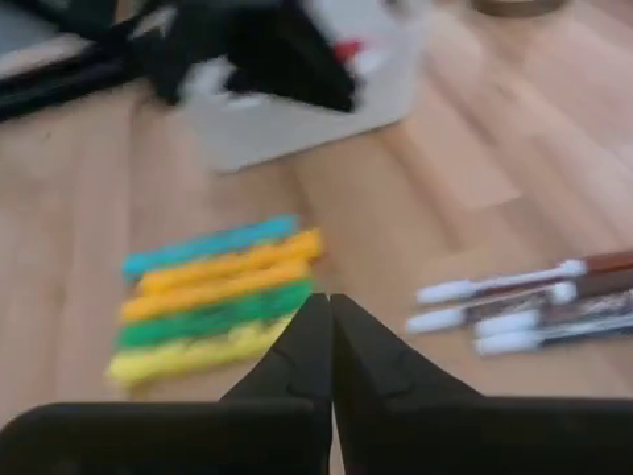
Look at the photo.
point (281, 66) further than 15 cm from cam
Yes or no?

yes

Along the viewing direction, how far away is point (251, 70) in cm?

around 22.6 cm

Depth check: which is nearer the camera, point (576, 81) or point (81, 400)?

point (81, 400)

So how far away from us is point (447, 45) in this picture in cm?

around 41.5 cm

